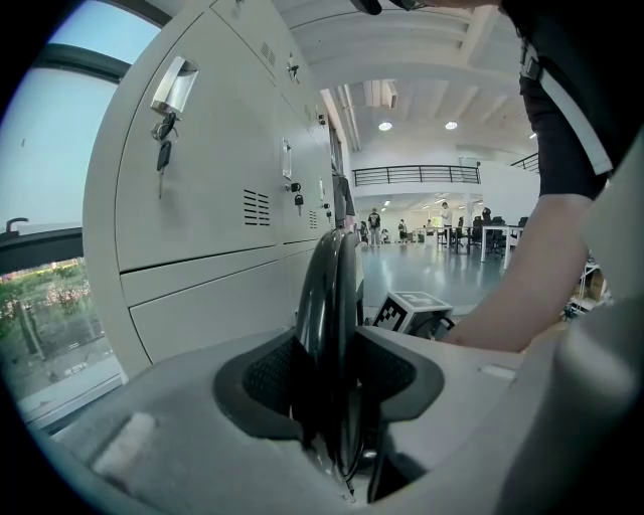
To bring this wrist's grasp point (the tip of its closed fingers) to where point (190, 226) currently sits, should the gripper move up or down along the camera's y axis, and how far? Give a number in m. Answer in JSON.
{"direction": "up", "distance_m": 0.082}

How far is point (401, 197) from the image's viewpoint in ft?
18.550

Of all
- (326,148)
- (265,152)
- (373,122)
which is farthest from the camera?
(373,122)

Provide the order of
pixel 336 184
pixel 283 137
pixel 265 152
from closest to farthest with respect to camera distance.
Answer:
pixel 265 152, pixel 283 137, pixel 336 184

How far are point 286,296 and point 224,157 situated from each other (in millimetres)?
294

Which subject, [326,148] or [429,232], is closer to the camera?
[326,148]

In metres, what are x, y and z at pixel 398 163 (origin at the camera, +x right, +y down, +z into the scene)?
(3.122, -3.724, 5.447)

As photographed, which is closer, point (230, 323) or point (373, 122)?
point (230, 323)

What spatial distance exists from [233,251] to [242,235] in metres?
0.029

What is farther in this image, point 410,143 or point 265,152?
point 410,143

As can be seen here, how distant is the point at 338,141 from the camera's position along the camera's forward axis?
538.1 cm

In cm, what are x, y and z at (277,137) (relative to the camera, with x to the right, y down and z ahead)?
(-10.9, -26.9, 29.7)

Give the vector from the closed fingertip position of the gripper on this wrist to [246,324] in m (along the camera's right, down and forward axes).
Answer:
(-0.132, 0.061, 0.103)

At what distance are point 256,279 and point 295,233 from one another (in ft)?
0.588

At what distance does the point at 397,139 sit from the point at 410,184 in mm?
2086

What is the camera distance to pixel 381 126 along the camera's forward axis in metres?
4.858

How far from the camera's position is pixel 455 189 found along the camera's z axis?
4.906 metres

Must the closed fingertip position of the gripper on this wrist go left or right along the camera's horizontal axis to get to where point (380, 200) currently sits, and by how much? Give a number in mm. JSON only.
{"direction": "right", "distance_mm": 2346}

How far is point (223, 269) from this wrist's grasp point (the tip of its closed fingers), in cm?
16.3

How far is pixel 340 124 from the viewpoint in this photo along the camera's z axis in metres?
4.384

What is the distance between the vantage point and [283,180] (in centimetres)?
33.2

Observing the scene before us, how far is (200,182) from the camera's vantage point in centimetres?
14.4

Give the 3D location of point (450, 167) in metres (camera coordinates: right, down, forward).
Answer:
(5.408, -3.653, 4.894)

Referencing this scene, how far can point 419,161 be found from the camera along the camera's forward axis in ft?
17.172

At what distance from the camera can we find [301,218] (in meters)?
0.432

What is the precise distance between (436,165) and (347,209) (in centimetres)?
637.8

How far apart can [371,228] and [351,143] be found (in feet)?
12.747
